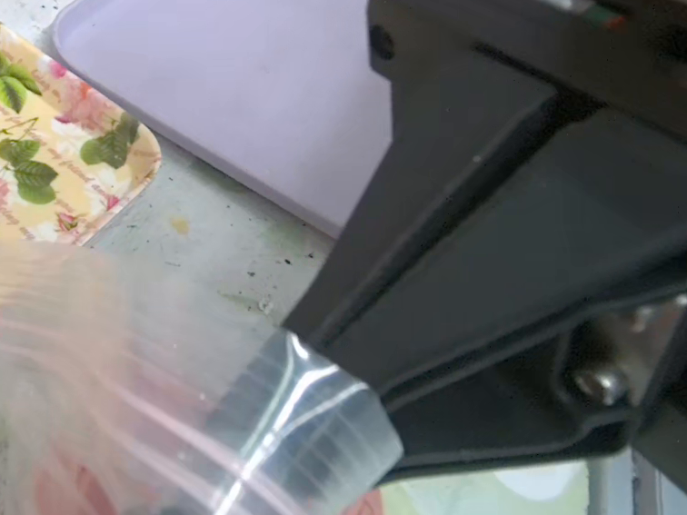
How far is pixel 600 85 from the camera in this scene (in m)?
0.100

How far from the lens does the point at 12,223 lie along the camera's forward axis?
0.212 metres

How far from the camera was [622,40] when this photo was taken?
10.6 centimetres

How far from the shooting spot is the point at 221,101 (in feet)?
0.969

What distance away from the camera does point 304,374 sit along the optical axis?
95 mm

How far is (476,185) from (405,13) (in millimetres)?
39

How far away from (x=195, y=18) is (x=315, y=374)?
0.281m

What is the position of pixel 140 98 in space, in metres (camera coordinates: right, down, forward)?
(-0.097, -0.071, 0.275)

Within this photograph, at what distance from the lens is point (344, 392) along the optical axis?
0.095m

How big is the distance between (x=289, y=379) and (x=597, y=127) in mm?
53

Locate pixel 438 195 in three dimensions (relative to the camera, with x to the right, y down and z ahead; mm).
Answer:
(13, -9, 100)

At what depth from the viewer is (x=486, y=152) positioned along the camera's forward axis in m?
0.100

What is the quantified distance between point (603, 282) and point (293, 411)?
43mm

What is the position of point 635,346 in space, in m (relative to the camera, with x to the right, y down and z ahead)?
(0.041, 0.012, 0.112)

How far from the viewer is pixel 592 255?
0.297 feet

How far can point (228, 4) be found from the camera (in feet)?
1.128

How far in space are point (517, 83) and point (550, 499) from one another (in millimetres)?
176
